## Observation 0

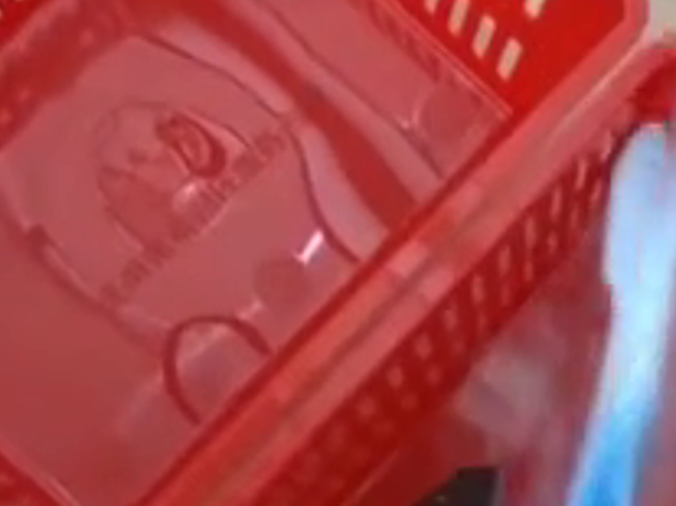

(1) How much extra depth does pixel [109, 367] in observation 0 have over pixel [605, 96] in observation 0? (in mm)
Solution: 51 millimetres behind.
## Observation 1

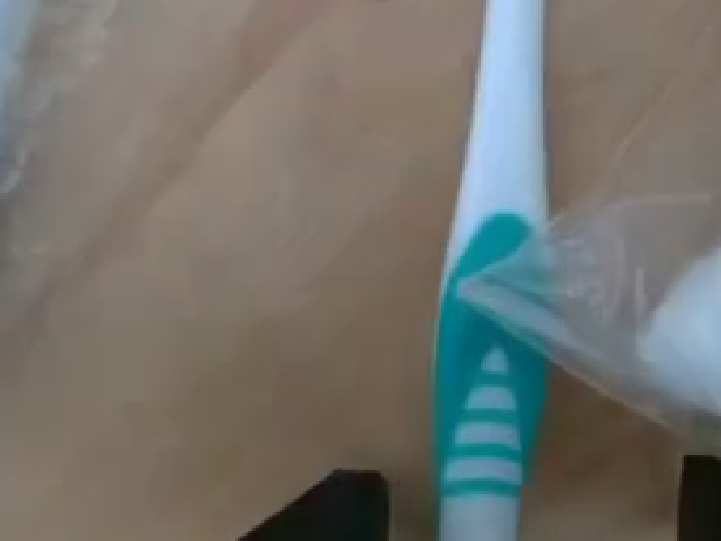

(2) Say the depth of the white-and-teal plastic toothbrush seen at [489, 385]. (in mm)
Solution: Maybe 99 millimetres.
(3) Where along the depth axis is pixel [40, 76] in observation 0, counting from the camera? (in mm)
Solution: Looks like 233 millimetres.
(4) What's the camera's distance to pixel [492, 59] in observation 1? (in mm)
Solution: Roughly 99 millimetres from the viewpoint.
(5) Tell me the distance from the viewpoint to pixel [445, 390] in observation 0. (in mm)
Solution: About 209 millimetres.
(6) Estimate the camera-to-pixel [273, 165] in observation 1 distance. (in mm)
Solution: Around 105 millimetres.
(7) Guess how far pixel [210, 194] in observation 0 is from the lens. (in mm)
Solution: Approximately 229 millimetres.
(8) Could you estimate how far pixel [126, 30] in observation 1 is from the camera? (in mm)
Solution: Roughly 104 millimetres from the viewpoint.
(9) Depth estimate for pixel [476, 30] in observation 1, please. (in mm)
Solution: Around 102 millimetres.
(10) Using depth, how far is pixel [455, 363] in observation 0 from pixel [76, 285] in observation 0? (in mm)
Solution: Just about 79 millimetres.
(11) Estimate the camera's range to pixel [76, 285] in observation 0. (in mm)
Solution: Its depth is about 227 millimetres.
